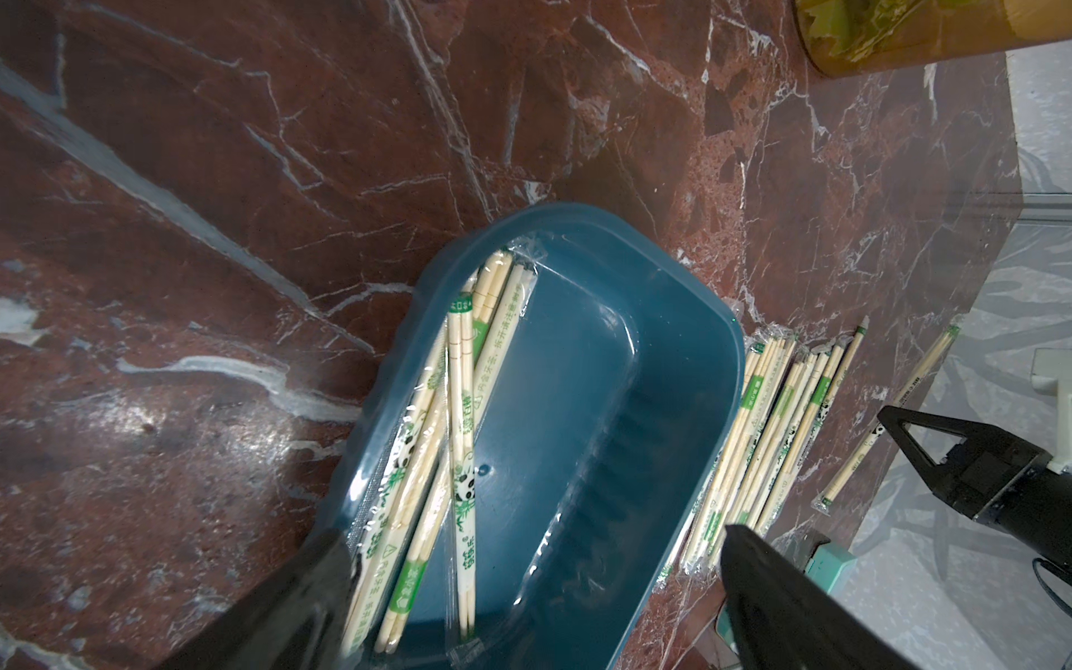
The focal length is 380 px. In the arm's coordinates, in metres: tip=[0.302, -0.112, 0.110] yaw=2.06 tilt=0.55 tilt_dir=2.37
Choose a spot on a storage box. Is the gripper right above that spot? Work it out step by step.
Storage box: at (580, 406)
Spot straight below the gripper: (434, 399)
Gap right in the picture ≈ 0.084 m
Gap up in the picture ≈ -0.028 m
Picture right, in the arm's axes = (cos(yaw), sin(yaw)) = (cos(2.06), sin(2.06)) = (-0.470, 0.883)
Picture up, in the arm's axes = (-sin(yaw), cos(yaw)) = (-0.883, -0.470)
Move = gap right × picture right + gap up × picture up = 0.084 × (-0.470, 0.883) + (-0.028) × (-0.883, -0.470) = (-0.015, 0.087) m
New position = tip + move = (0.302, -0.112) + (-0.015, 0.087) = (0.287, -0.025) m
Distance to move = √((-0.015)² + 0.087²) = 0.088 m
Lined up (within 0.02 m)? 0.088 ≥ 0.02, so no
